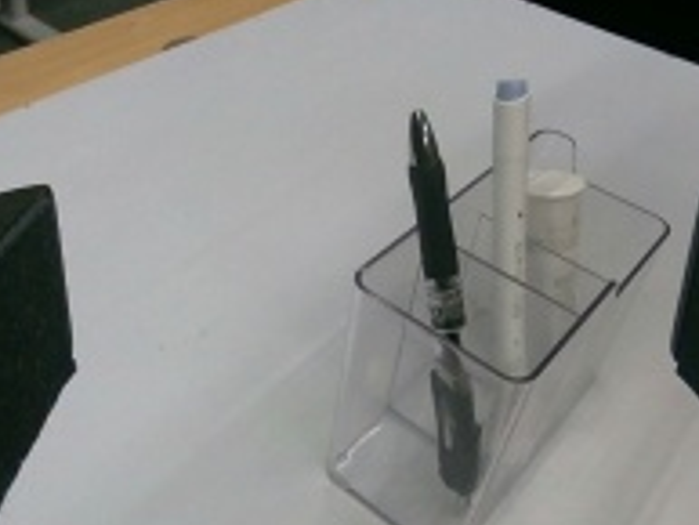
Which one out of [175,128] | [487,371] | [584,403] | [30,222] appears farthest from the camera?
[175,128]

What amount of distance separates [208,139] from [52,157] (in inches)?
3.54

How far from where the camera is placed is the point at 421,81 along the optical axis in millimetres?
548

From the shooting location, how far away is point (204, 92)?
509 mm

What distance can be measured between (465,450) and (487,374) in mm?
35

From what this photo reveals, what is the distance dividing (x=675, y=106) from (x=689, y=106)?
11mm

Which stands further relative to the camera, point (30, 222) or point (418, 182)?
point (418, 182)

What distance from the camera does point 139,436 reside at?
0.308m

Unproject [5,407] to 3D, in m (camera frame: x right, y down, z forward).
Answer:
(-0.038, 0.016, 0.084)

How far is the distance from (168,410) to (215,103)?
0.243 metres

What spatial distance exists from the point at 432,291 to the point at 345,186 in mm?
196

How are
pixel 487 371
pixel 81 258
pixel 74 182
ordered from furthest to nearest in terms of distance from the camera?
pixel 74 182 → pixel 81 258 → pixel 487 371

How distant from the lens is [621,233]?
1.038ft

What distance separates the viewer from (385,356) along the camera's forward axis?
24.4 centimetres

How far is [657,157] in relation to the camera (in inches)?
19.79

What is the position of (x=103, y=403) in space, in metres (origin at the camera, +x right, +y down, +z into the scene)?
(-0.101, 0.058, 0.318)

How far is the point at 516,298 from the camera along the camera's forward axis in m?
0.257

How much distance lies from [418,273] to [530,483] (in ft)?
0.337

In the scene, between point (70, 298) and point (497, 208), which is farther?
point (70, 298)

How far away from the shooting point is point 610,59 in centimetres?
59.8

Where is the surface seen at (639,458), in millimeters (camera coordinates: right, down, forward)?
(119, 81, 328)

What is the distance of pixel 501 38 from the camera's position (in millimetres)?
611

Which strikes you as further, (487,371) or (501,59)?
(501,59)
